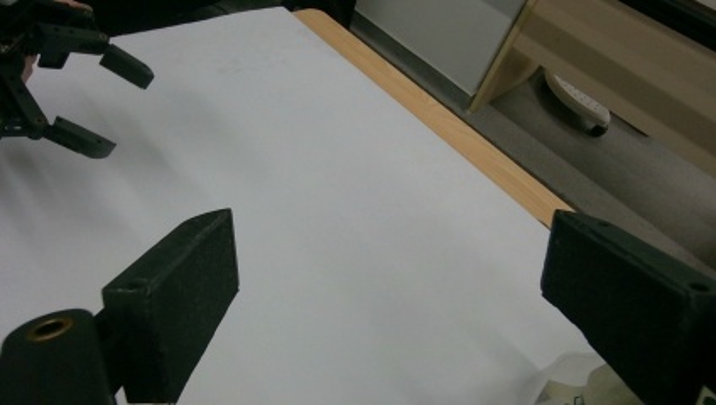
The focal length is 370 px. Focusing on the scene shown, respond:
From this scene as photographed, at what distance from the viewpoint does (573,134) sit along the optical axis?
5.392 ft

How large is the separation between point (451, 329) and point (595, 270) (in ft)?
0.900

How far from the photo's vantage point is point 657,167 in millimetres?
1614

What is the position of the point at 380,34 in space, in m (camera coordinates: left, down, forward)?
(-0.115, -0.804, 1.737)

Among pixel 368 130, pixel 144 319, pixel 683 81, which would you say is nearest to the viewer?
pixel 144 319

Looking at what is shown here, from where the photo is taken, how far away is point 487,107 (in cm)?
163.3

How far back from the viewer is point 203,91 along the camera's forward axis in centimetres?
45.3

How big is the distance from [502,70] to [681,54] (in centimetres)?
56.8

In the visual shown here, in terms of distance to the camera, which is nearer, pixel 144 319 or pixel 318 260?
pixel 144 319

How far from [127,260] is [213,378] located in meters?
0.127

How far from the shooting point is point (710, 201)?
5.072 feet

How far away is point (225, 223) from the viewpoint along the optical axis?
8.9cm

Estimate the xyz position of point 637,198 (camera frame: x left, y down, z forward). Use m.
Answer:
(-1.129, -0.020, 1.460)

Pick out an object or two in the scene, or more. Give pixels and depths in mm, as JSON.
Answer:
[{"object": "sheet", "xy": [279, 152], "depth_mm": 419}, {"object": "pale plastic wrapper", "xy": [574, 383], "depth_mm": 281}]

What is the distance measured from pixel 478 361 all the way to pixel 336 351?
12.6 cm

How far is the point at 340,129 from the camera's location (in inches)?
18.26

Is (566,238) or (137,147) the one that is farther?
(137,147)

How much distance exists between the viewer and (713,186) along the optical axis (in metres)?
1.617
